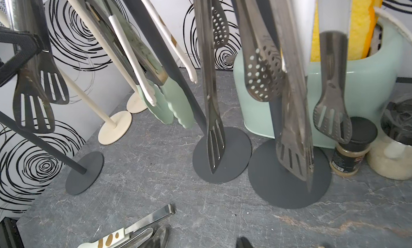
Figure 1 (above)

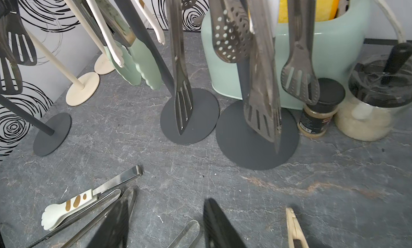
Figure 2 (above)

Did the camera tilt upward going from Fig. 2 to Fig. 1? yes
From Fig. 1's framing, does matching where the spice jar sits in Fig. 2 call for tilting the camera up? no
